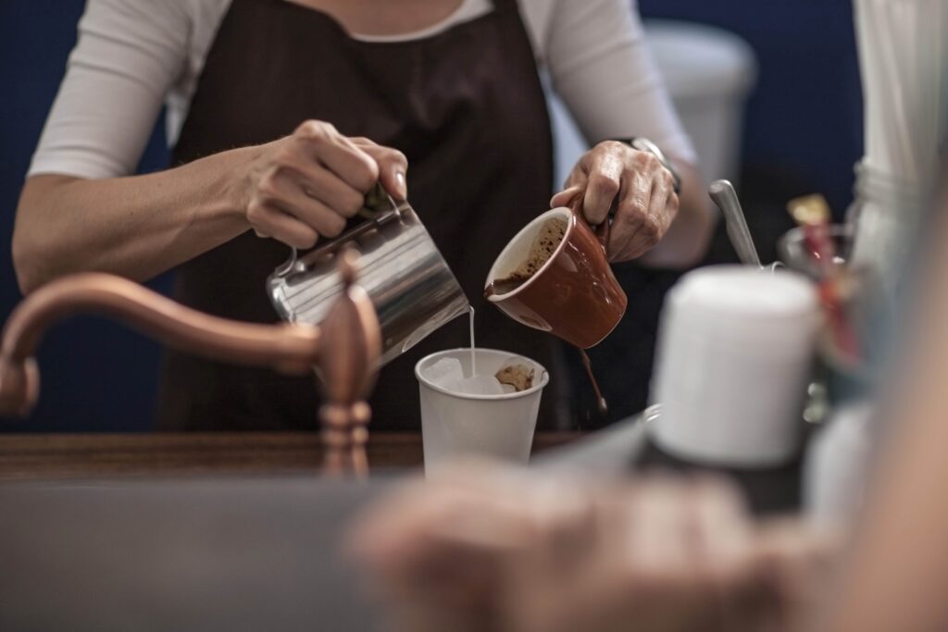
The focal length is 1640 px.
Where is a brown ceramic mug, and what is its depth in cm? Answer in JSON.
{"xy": [562, 282], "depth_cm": 104.5}
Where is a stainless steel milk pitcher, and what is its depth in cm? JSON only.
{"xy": [380, 272], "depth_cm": 101.9}
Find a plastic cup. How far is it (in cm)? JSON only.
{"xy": [478, 412], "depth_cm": 97.7}
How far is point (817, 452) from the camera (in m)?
0.718
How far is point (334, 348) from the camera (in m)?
0.751
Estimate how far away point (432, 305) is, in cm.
104.6
